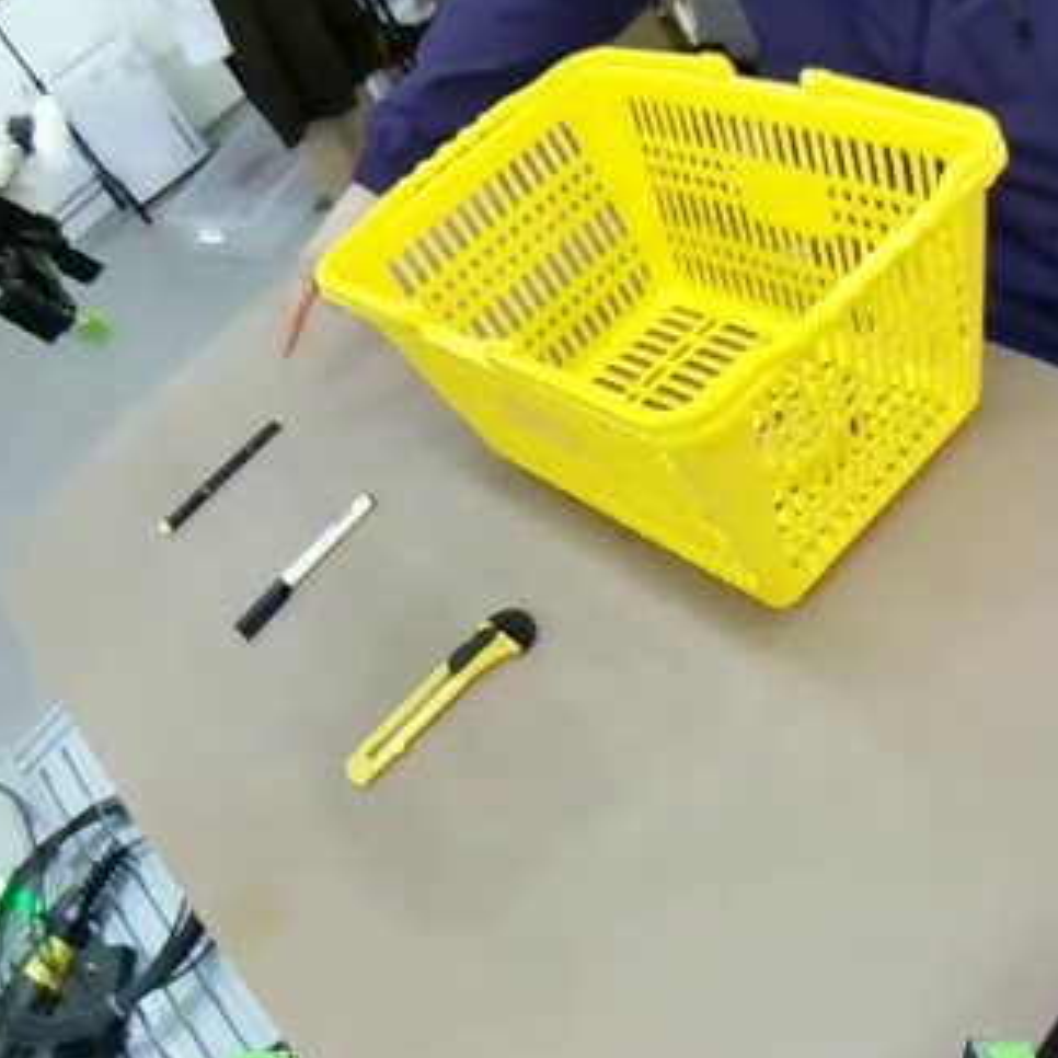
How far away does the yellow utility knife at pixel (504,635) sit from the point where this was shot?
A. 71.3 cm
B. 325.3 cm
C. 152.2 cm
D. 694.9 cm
A.
